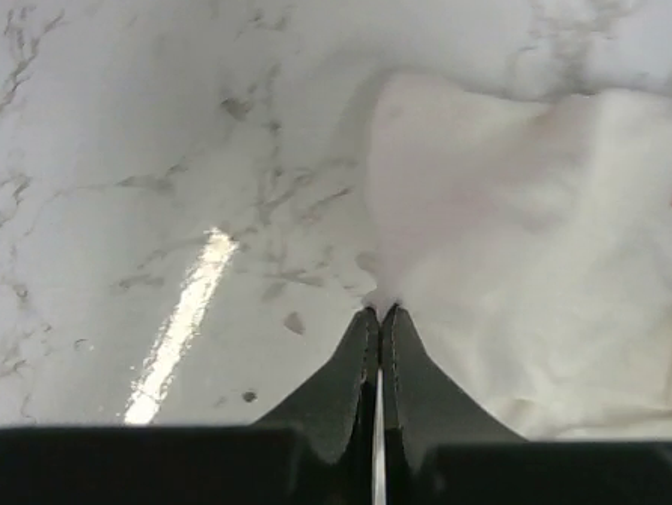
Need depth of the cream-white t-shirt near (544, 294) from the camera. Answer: The depth is 10.6 in.
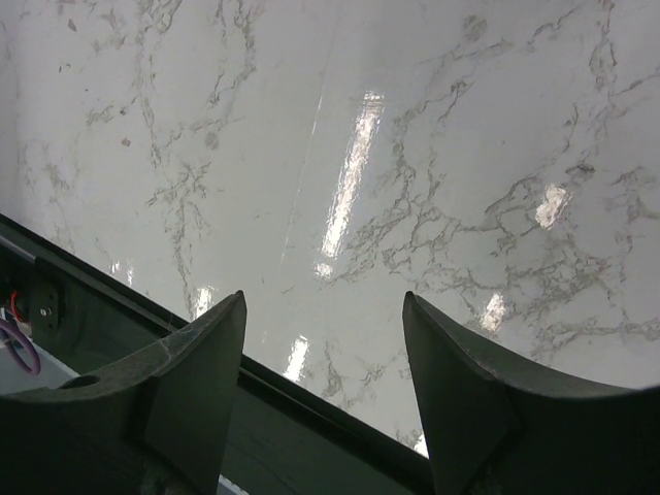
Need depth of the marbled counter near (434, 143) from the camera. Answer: The depth is 9.5 in.
